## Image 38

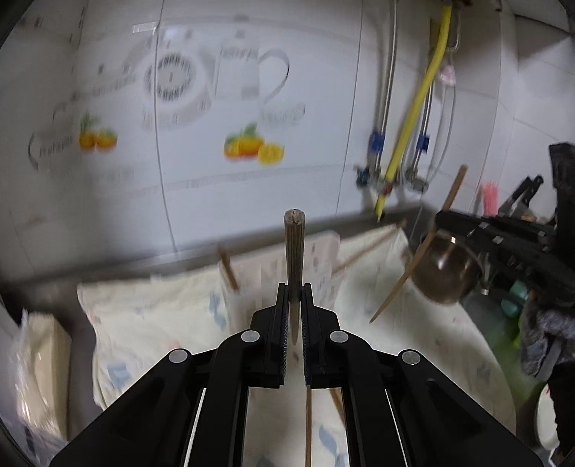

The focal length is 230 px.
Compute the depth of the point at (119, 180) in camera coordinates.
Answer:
about 10.7in
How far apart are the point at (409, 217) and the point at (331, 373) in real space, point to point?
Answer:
about 25.0in
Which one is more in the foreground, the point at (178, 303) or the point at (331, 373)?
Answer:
the point at (331, 373)
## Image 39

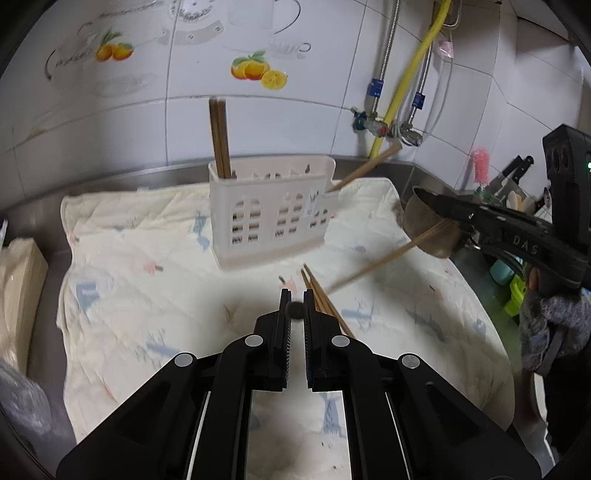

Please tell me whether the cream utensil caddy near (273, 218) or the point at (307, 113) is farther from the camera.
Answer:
the point at (307, 113)
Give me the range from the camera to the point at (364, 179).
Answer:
about 20.6in
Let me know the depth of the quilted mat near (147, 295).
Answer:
about 9.9in
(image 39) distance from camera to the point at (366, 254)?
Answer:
about 16.0in
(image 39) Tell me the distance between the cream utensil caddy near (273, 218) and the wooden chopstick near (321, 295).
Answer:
about 4.9in
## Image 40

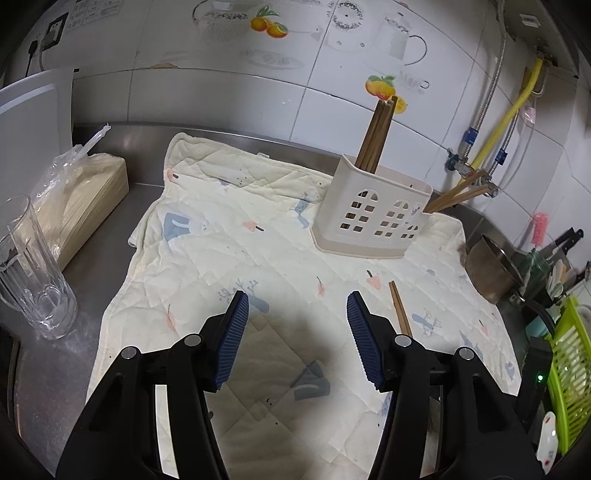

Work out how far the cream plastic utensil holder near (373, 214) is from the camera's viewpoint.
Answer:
about 12.6in
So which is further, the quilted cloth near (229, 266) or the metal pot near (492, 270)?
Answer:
the metal pot
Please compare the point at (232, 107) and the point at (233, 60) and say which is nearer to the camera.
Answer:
the point at (233, 60)
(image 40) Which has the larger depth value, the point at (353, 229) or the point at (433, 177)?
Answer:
the point at (433, 177)
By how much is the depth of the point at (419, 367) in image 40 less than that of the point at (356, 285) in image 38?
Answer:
16.5in
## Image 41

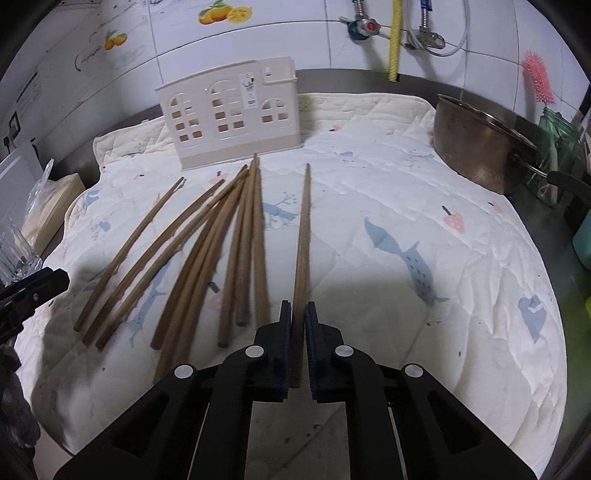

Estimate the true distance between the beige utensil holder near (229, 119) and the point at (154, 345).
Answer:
about 10.9in
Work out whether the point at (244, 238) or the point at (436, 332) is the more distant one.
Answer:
the point at (244, 238)
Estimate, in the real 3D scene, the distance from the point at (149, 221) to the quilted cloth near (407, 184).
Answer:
about 11.9in
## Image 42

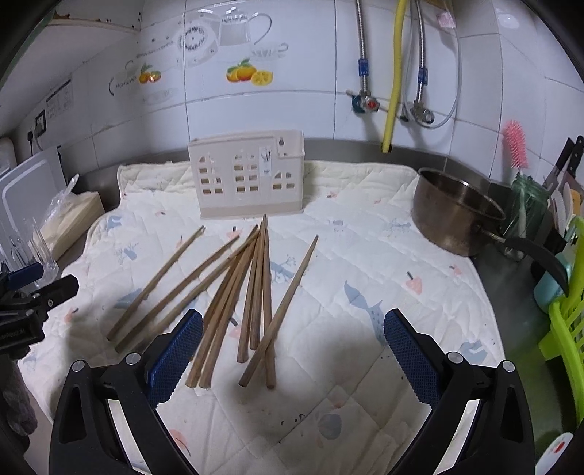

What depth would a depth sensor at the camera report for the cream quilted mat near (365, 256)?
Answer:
about 11.9in
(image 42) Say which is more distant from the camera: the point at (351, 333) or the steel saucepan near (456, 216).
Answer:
the steel saucepan near (456, 216)
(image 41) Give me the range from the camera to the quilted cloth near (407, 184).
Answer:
about 8.9in
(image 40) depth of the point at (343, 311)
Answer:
about 10.8in
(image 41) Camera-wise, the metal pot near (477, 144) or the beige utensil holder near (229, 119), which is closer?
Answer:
the metal pot
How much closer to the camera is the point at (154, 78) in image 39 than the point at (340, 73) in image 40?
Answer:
3.7in
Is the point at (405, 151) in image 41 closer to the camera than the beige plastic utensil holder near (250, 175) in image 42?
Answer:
yep
